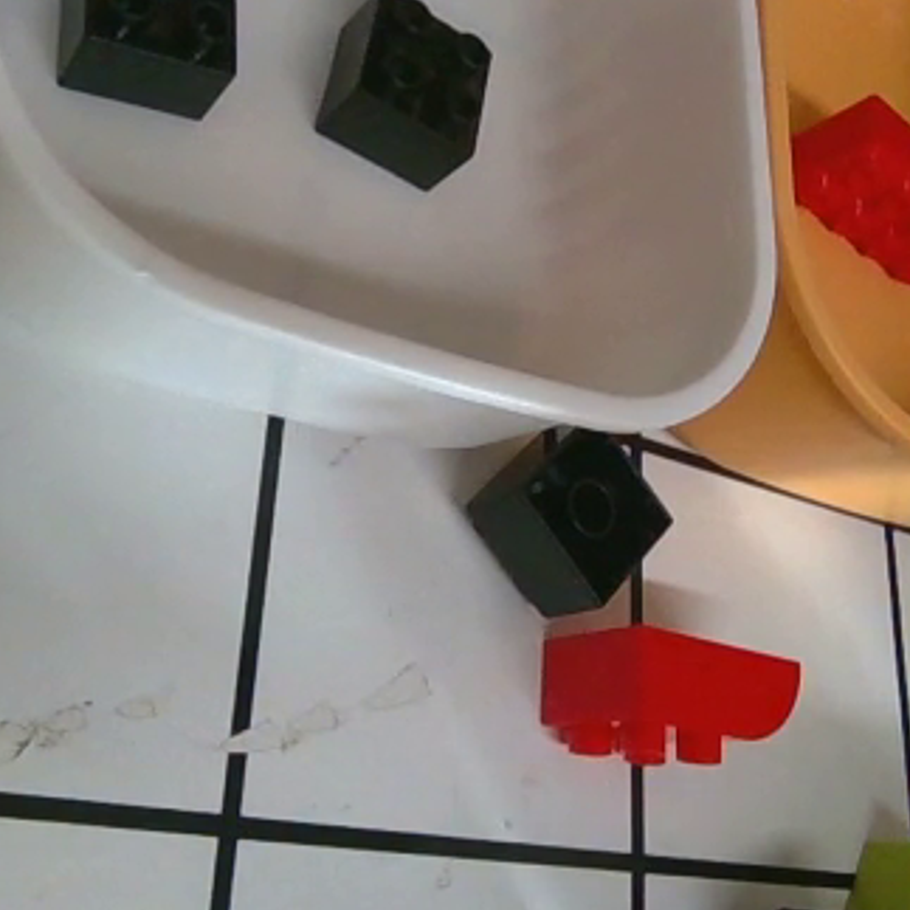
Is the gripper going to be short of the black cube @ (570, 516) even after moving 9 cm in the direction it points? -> yes
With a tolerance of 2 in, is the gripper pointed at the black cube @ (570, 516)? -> no
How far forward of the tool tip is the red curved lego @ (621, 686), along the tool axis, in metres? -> 0.109
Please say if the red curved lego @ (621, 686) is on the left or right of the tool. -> right
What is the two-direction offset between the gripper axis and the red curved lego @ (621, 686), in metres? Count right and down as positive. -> (0.052, 0.079)
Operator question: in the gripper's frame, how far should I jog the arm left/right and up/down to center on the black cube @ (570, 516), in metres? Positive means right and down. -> (0.043, 0.053)
